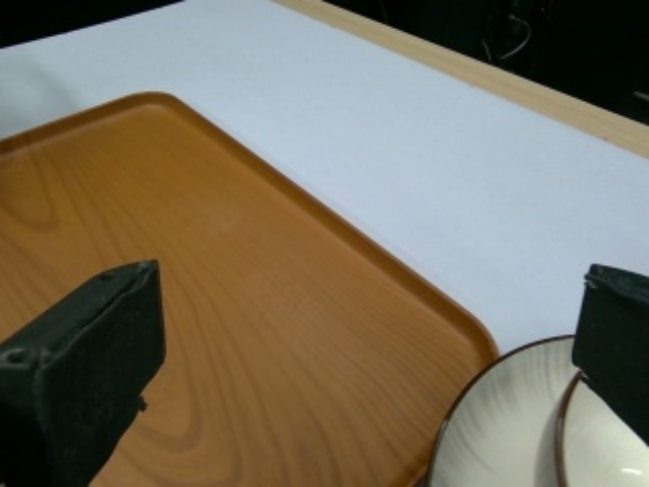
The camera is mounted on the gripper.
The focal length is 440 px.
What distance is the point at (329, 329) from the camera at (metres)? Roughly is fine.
about 0.24 m
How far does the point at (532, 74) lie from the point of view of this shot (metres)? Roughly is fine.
about 1.59 m
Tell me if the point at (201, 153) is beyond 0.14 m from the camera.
yep
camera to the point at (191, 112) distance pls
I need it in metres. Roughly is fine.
about 0.38 m
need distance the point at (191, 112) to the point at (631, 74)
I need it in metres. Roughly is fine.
about 1.42 m
